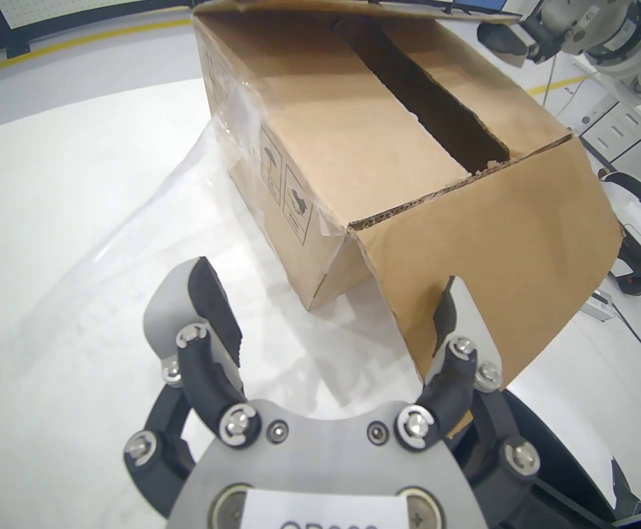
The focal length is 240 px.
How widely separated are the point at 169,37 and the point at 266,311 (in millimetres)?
2122

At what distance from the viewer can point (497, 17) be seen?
0.654 ft

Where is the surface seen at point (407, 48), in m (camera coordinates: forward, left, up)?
(0.232, -0.082, 0.220)

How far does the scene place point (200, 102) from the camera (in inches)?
14.42

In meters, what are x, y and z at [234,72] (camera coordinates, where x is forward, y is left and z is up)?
(0.158, 0.064, 0.132)

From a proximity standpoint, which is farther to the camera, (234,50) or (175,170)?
(175,170)

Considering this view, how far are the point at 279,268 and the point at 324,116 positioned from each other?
169mm

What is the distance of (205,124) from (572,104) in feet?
13.454

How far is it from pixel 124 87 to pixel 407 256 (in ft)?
5.836

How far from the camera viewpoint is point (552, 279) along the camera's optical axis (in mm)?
173

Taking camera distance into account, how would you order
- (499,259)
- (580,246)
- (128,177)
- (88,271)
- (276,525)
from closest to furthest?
(276,525) < (499,259) < (580,246) < (88,271) < (128,177)

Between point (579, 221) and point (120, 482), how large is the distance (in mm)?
442

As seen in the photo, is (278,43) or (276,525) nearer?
(276,525)

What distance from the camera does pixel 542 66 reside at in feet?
9.348

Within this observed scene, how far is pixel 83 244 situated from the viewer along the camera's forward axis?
0.239 metres

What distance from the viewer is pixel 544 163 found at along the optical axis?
0.187m

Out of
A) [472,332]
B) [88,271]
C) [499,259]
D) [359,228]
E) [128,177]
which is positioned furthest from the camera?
[128,177]

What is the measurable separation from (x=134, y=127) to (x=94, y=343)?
0.293m

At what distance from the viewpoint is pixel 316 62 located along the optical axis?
17.8 cm

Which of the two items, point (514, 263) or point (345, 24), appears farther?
point (345, 24)

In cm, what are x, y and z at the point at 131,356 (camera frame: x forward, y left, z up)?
(20.9, 17.8, -8.4)

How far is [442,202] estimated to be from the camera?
0.138 metres

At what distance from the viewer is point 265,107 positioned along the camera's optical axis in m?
0.148
